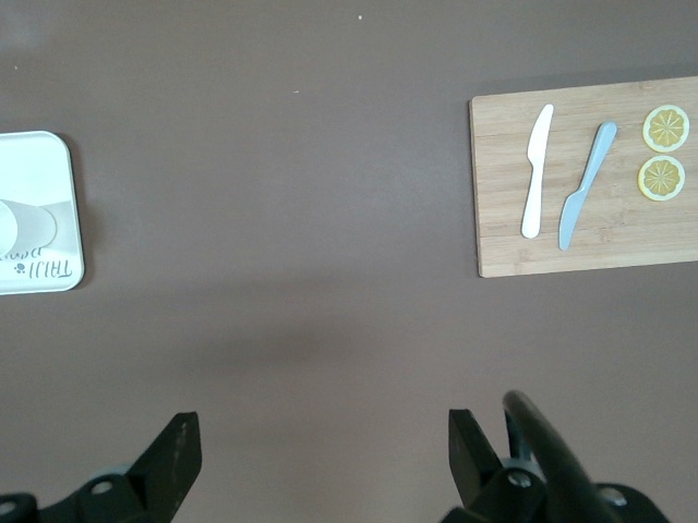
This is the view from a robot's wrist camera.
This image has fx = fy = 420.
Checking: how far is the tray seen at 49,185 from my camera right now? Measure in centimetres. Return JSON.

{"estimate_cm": 58.1}

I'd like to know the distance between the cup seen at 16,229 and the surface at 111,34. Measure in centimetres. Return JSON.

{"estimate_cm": 28.6}

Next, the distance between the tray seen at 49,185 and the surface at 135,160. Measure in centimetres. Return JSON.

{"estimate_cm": 12.6}

